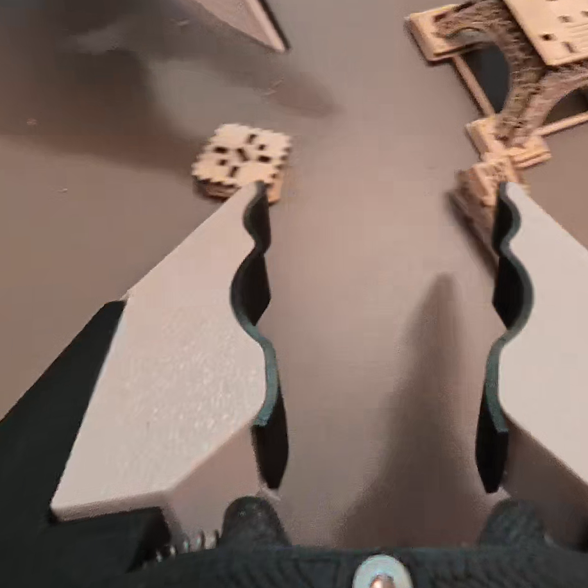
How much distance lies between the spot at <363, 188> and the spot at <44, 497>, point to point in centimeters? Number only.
14.5
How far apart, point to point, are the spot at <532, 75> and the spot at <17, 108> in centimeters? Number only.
18.9
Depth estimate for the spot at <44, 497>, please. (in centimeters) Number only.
7.1
